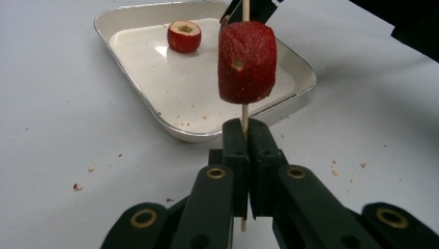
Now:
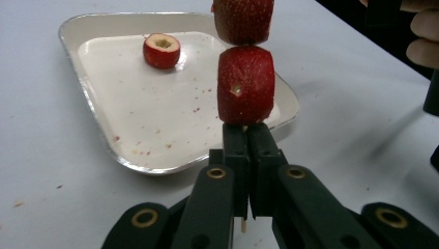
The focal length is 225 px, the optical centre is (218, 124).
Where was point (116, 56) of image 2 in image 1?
[144, 45]
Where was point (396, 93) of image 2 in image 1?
[405, 61]
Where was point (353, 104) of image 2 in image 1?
[365, 73]
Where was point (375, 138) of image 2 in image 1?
[389, 103]
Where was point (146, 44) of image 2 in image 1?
[170, 30]
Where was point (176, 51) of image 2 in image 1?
[198, 34]
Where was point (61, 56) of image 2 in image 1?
[96, 48]
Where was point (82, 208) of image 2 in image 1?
[141, 170]
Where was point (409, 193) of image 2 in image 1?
[425, 148]
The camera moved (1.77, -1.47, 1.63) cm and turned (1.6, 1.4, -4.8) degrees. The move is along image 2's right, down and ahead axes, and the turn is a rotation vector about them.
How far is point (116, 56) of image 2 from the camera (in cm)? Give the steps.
In image 1: (144, 45)
Lens distortion: small
Without the rotation = (144, 45) rotated by (-1.6, -1.4, 4.8) degrees = (145, 45)
Disparity in x = 145 − 116 = 29 px
Pixels from centre = 145 − 218 = -73 px
Depth = (focal length × move right − pixels from centre × move ahead) / disparity = (225 × 1.77 − (-73) × 1.63) / 29 = (398.25 − (-118.99)) / 29 = 517.24 / 29 = 17.8 cm
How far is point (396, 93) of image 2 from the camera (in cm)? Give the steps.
In image 1: (405, 61)
Lens distortion: small
Without the rotation = (405, 61) rotated by (-1.6, -1.4, 4.8) degrees = (399, 84)
Disparity in y = 84 − 93 = -9 px, too small to triangulate
Depth ≈ 29.9 cm
